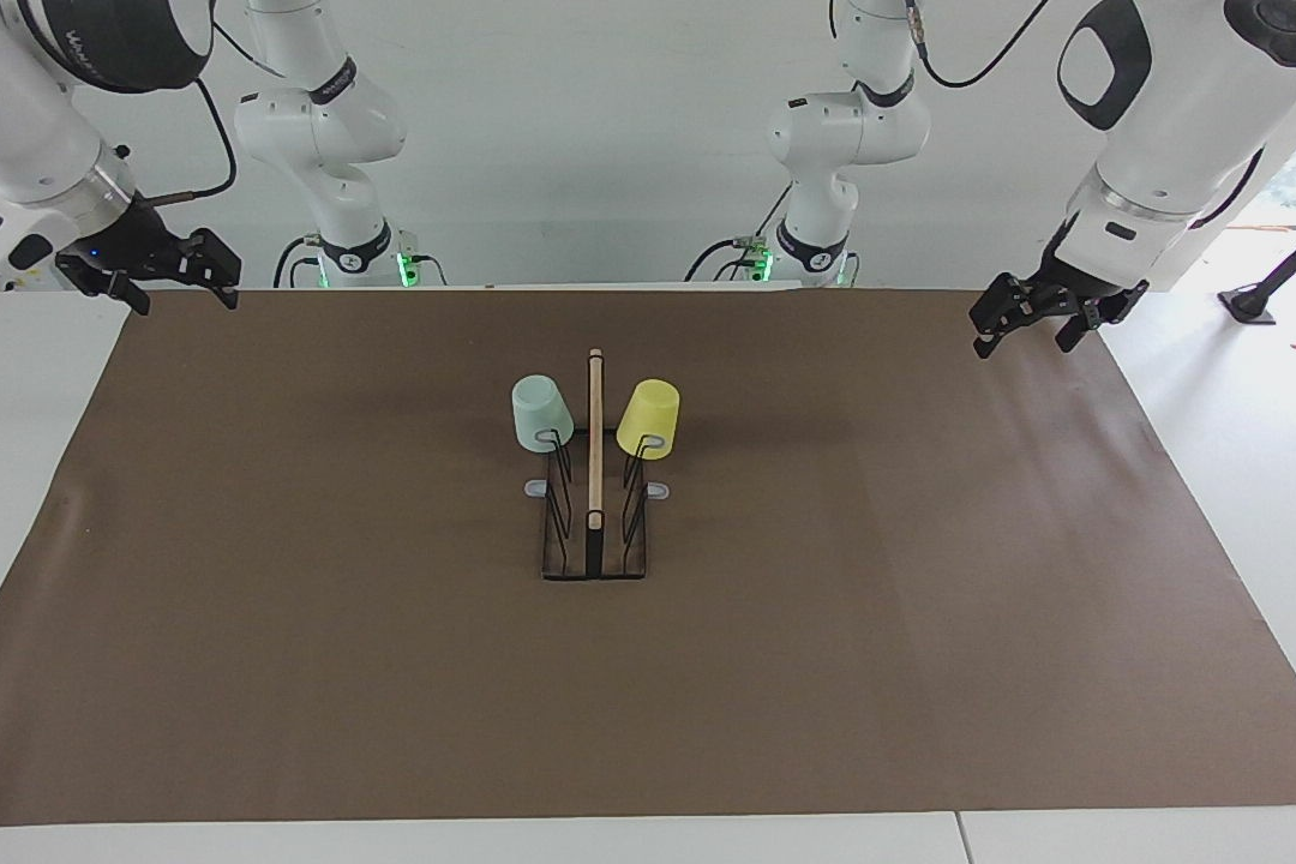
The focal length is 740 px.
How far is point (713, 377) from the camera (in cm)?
114.0
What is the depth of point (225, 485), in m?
1.015
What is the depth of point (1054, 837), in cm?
78.3
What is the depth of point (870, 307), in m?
1.230
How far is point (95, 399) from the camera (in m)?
1.094
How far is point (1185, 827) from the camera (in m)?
0.793
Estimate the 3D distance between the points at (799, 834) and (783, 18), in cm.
146.3
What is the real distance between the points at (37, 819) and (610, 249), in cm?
162.3
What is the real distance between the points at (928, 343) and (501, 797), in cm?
92.2
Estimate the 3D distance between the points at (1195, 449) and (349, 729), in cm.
123.2
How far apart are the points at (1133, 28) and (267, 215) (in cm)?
177.9
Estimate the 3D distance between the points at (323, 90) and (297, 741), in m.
0.853
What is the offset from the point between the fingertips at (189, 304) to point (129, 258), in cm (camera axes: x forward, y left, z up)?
-13.1, -2.0, 1.6
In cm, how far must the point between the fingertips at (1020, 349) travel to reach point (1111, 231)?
21.0
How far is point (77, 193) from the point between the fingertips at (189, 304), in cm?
21.5
